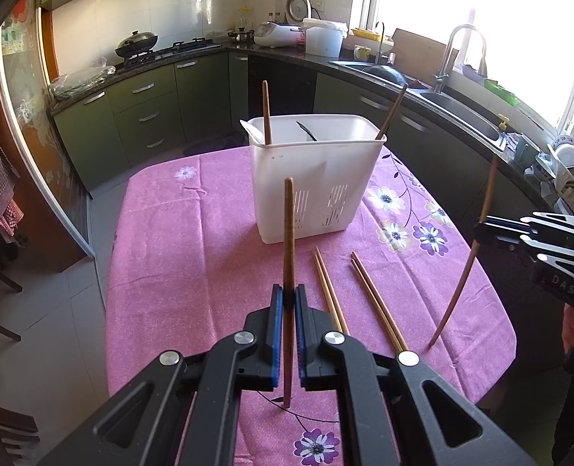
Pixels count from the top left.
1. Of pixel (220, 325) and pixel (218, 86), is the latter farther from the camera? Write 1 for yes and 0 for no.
1
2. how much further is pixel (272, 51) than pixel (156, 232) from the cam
About 72.5 cm
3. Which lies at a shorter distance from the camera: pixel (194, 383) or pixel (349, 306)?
Pixel (194, 383)
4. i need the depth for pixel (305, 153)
About 21.3 cm
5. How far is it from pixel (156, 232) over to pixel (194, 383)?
About 31.7 cm
